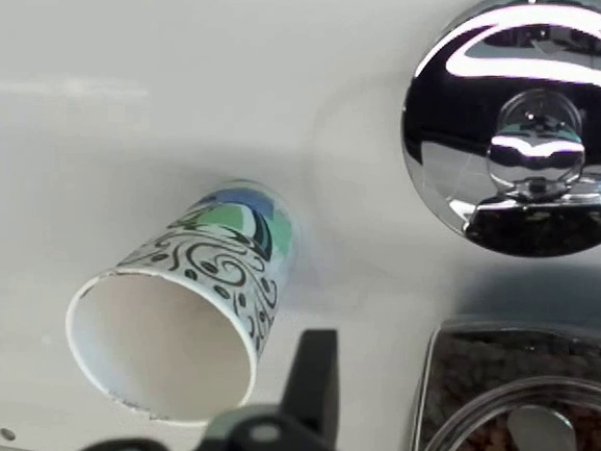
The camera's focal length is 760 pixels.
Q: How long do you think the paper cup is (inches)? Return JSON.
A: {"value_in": 4.5}
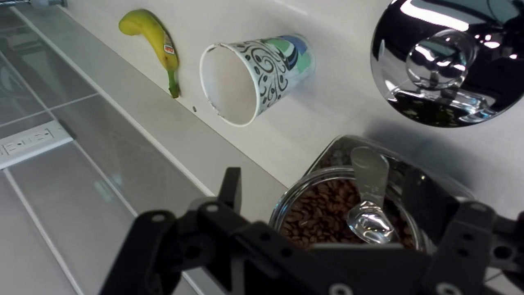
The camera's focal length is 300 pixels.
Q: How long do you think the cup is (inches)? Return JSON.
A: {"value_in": 4.9}
